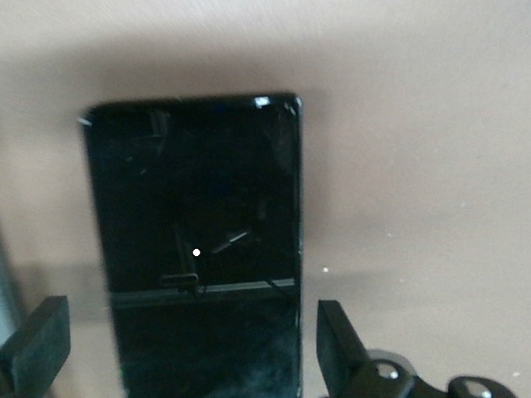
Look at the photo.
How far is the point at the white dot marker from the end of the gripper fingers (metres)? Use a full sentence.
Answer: From the fingertips, the distance to the point at the white dot marker comes to 0.031 meters.
